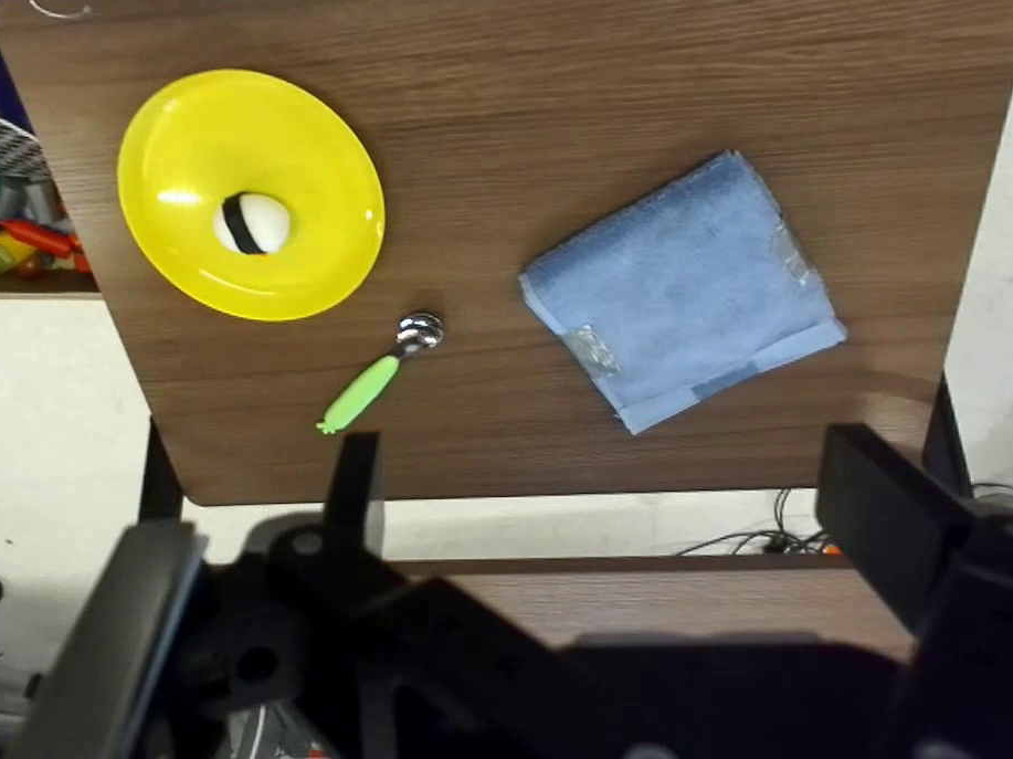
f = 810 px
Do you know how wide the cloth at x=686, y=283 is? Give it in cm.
approx. 17.6cm

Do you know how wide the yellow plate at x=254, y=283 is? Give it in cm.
approx. 19.0cm

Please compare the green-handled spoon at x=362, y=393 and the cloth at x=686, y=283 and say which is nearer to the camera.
the cloth

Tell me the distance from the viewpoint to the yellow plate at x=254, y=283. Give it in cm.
approx. 62.7cm

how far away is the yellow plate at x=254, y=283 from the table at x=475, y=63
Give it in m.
approx. 0.239m

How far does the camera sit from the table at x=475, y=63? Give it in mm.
approx. 522mm

